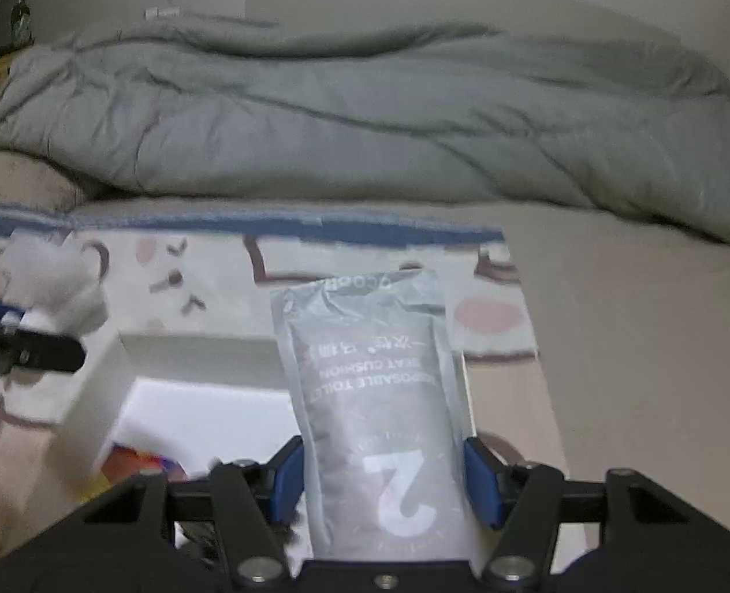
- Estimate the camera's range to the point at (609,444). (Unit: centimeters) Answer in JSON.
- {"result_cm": 28.4}
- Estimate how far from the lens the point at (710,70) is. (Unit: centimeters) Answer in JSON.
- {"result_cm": 67.7}
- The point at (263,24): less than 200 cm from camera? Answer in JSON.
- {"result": true}
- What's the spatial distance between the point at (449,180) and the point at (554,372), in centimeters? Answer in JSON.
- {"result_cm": 34.3}
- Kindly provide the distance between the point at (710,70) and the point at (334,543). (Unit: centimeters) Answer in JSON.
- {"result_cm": 119.7}
